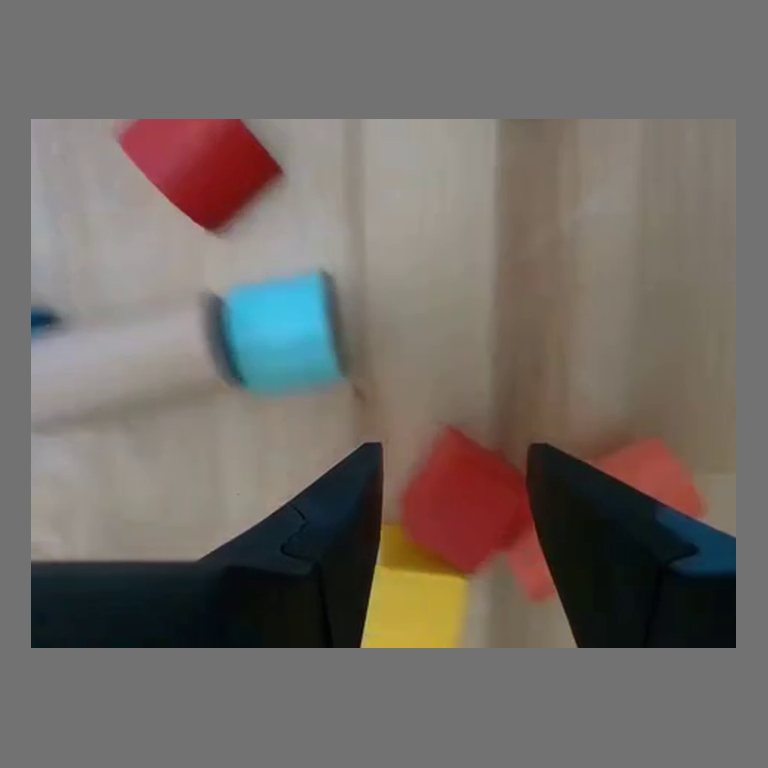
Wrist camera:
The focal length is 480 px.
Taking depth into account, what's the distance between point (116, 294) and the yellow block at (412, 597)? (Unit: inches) 5.2 inches.
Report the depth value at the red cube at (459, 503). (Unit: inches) 5.3 inches.
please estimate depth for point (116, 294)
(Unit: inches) 6.1 inches.
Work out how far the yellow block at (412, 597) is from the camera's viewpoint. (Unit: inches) 5.4 inches.
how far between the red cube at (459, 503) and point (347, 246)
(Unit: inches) 3.4 inches.
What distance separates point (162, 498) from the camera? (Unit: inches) 6.6 inches.
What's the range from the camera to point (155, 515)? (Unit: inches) 6.6 inches.
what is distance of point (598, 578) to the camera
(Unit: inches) 2.8 inches.
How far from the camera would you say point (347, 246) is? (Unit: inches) 6.0 inches.
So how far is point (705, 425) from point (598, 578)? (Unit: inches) 4.7 inches.
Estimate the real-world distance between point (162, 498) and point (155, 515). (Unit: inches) 0.3 inches.
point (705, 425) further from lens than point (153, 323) Yep.
